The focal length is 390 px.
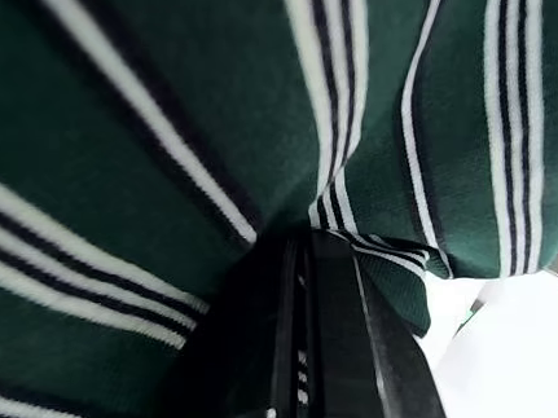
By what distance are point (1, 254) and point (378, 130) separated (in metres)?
0.069

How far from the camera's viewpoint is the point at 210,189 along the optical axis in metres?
0.069

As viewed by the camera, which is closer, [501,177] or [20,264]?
[20,264]

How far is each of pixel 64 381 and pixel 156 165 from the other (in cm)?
4.0

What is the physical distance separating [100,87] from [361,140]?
0.052 m

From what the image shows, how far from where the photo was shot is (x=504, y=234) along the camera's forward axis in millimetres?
96

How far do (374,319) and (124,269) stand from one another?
4.3 cm

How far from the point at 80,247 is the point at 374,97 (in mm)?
58

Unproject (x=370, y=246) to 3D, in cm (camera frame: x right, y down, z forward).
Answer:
(2.4, 1.0, 10.0)

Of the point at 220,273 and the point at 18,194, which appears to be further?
the point at 220,273

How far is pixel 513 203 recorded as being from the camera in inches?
3.66

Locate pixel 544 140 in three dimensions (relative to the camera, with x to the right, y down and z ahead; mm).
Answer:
(58, -15, 83)

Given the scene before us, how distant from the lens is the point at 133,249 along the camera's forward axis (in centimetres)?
6.8

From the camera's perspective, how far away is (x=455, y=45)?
0.247ft

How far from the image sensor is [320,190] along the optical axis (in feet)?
0.273

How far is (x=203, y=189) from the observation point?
68mm

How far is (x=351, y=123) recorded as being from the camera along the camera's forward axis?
78mm

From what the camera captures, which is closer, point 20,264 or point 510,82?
point 20,264

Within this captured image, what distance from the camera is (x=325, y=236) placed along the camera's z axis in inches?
3.27

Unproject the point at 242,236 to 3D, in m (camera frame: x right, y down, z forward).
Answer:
(-0.007, 0.005, 0.078)
